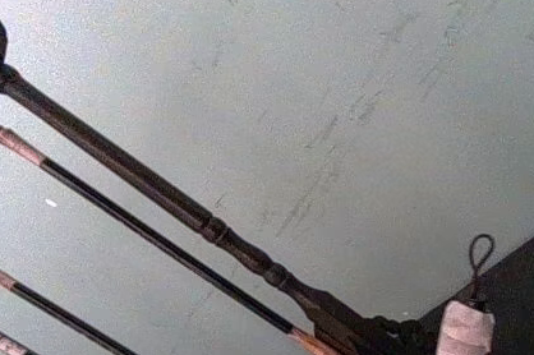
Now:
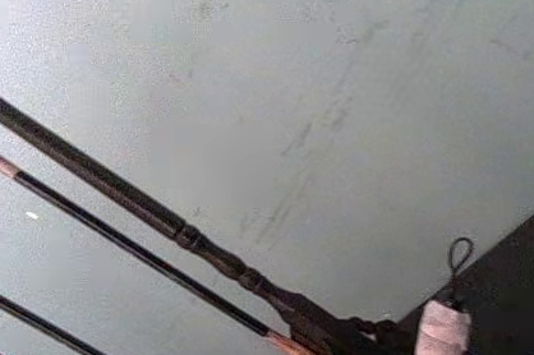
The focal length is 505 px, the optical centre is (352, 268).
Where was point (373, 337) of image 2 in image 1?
[397, 337]
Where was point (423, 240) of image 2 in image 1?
[447, 239]
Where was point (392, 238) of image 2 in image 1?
[416, 236]
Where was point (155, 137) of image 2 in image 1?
[178, 127]
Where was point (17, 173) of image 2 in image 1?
[42, 160]
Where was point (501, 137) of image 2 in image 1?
[532, 135]
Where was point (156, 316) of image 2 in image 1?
[173, 308]
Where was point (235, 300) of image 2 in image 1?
[259, 295]
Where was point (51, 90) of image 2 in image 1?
[77, 78]
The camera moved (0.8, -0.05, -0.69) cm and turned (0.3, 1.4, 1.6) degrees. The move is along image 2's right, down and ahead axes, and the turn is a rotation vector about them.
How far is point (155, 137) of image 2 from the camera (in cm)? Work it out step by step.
Same point in image 1: (178, 127)
Lens distortion: small
Without the rotation = (178, 127) rotated by (-0.3, -1.4, -1.6) degrees = (160, 134)
Shift in x = 160 − 155 = 5 px, too small to triangulate
Depth ≈ 42.9 cm
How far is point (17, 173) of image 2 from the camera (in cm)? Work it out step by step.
Same point in image 1: (42, 160)
Lens distortion: small
Without the rotation = (42, 160) rotated by (-0.3, -1.4, -1.6) degrees = (22, 170)
Shift in x = 22 − 17 = 5 px, too small to triangulate
Depth ≈ 25.4 cm
